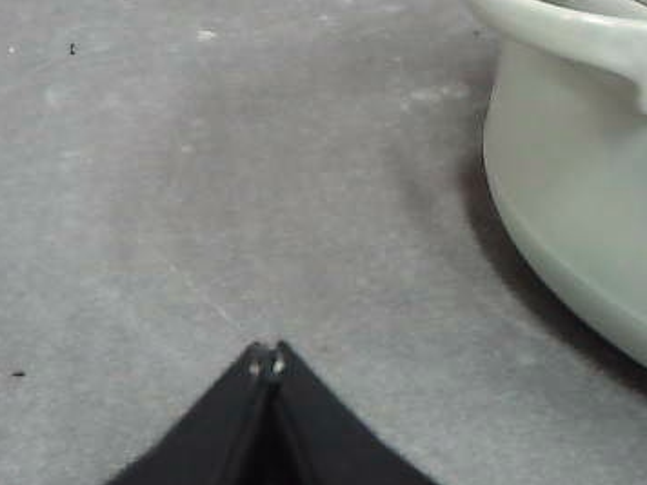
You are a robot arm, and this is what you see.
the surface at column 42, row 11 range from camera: 50.0 cm
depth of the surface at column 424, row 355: 28.2 cm
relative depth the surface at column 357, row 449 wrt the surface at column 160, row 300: -20.0 cm
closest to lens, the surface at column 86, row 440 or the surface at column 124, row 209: the surface at column 86, row 440
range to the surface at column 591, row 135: 24.0 cm
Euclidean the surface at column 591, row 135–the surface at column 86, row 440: 17.3 cm
